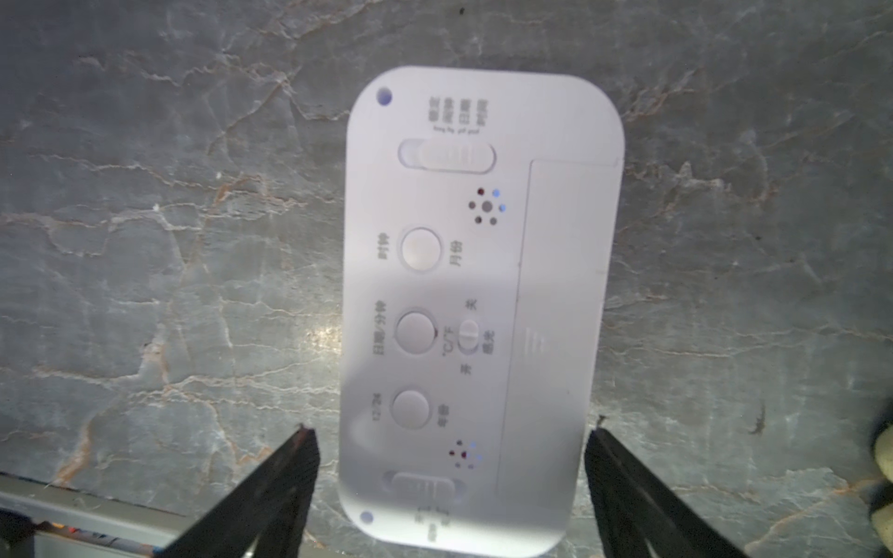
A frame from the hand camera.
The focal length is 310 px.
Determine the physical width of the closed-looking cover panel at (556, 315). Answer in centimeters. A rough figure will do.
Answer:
2
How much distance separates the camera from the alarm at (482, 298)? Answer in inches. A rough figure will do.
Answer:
4
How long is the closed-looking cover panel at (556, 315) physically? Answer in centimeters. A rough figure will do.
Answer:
9
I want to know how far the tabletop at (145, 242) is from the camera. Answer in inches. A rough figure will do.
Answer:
6
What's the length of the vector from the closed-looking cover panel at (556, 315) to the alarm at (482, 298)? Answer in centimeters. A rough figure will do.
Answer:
2
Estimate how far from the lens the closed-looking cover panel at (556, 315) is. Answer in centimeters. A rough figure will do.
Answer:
9
